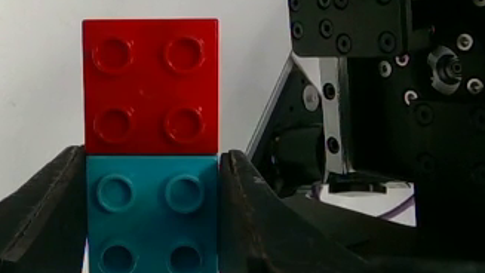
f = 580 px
If the red brick at (153,86) gets towed away from the middle of the image, which side goes last, right or left? right
If a level laser beam moves upward across the image from its bottom, which of the red brick at (153,86) or the teal brick at (153,218) does it cross first? the teal brick
If the picture loses rows of pixels from its top, does the red brick at (153,86) outlast the teal brick at (153,218)? no
